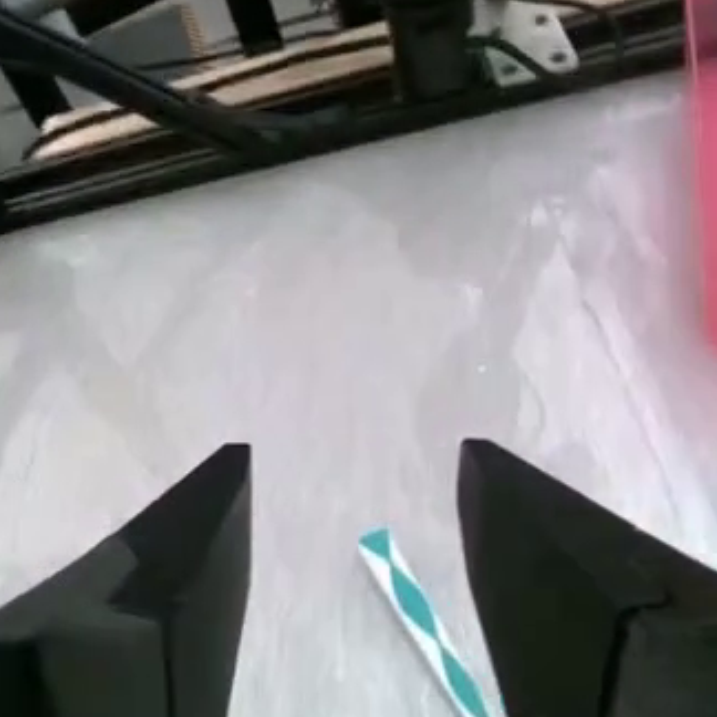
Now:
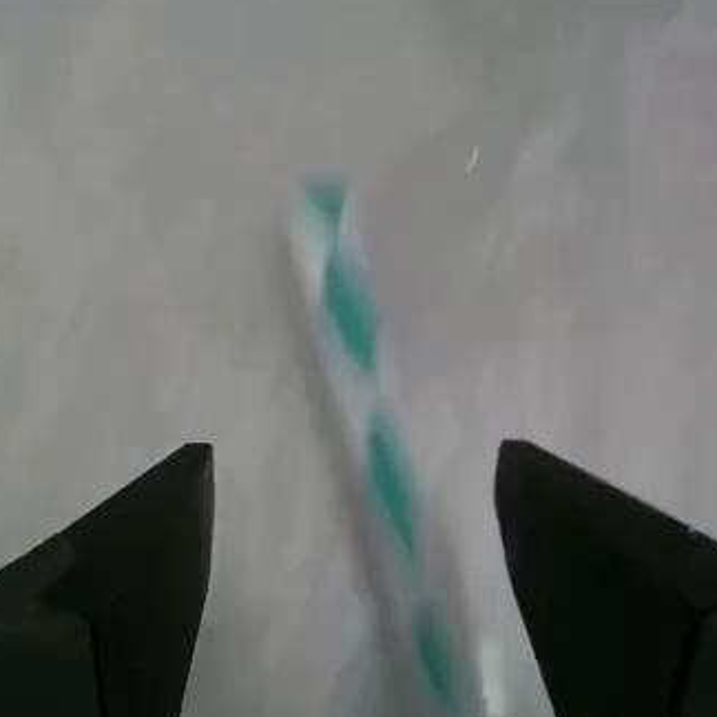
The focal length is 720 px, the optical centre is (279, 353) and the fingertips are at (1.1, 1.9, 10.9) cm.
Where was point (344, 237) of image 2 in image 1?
[396, 561]
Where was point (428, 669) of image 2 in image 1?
out of view
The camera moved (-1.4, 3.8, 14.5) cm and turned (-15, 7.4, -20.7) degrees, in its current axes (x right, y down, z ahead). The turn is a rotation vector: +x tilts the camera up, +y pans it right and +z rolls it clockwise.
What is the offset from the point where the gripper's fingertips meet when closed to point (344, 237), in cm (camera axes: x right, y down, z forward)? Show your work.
In image 1: (396, 561)
Lens distortion: small
Corrected for the turn = (396, 561) rotated by (15, -7.4, 20.7) degrees = (257, 380)
Parallax in y = 380 - 237 = 143 px
Pixels from centre = 380 - 353 = 27 px
Depth = (focal length · move down - pixels from centre · move ahead) / parallax = (720 · 3.8 - 27 · 14.5) / 143 = (2736 - 391.5) / 143 = 2344.5 / 143 = 16.4 cm
Right of the camera = (x - centre x) · depth / focal length = (344 - 279) · 16.4 / 720 = 1.5 cm
Down from the camera = (y - centre y) · depth / focal length = (237 - 353) · 16.4 / 720 = -2.6 cm
From the fingertips = (right, down, depth) - fingertips = (1.5, -2.6, 16.4) - (1.1, 1.9, 10.9) = (0.4, -4.5, 5.5) cm
Between the fingers? no
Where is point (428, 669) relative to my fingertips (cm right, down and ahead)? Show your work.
In image 1: out of view, so can't triangulate
Depth by eye ≈ 12.6 cm
Right of the camera = (x - centre x) · depth / focal length = (428 - 279) · 12.6 / 720 = 2.6 cm
Down from the camera = (y - centre y) · depth / focal length = (669 - 353) · 12.6 / 720 = 5.5 cm
From the fingertips = (right, down, depth) - fingertips = (2.6, 5.5, 12.6) - (1.1, 1.9, 10.9) = (1.5, 3.6, 1.7) cm
Between the fingers? no
